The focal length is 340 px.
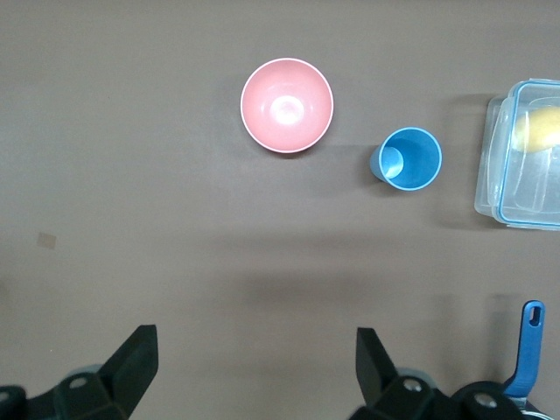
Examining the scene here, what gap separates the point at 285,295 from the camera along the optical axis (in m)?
0.573

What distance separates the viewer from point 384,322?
22.72 inches

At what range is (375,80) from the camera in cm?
54.0

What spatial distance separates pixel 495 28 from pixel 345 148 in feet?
0.992

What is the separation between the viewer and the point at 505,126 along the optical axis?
1.563 feet

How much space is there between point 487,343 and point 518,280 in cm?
12.1

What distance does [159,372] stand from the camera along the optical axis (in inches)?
23.13

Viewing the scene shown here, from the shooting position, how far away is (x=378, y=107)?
54.4cm

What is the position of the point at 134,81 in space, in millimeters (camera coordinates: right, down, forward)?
(-238, -209, 542)

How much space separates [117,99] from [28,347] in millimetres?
456

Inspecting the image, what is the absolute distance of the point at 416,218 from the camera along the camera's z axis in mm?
560

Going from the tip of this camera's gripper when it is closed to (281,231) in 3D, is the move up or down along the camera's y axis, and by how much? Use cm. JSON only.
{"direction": "up", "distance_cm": 2.7}

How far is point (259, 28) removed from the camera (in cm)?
53.3

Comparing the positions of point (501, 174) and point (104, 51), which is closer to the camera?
point (501, 174)

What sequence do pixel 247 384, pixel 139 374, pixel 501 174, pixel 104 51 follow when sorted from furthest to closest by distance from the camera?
1. pixel 247 384
2. pixel 104 51
3. pixel 501 174
4. pixel 139 374

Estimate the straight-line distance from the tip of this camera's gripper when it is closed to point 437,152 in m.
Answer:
0.384

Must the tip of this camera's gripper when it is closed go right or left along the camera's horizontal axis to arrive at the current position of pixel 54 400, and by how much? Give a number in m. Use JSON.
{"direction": "left", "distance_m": 0.056}

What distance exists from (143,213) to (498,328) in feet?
2.080

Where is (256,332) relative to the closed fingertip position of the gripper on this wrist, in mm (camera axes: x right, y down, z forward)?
(-33, 149, 416)

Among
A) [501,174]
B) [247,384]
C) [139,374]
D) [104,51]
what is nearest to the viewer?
[139,374]

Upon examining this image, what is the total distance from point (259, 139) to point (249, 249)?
0.596 ft

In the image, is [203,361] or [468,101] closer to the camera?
[468,101]

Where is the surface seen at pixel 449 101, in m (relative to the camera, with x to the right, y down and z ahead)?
(0.270, -0.178, 0.542)

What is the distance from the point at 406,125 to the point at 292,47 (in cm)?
22.1

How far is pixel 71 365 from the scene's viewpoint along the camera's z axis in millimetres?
587

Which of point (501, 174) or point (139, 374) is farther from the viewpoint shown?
point (501, 174)

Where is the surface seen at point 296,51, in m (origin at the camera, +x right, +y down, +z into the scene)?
(0.022, -0.255, 0.536)
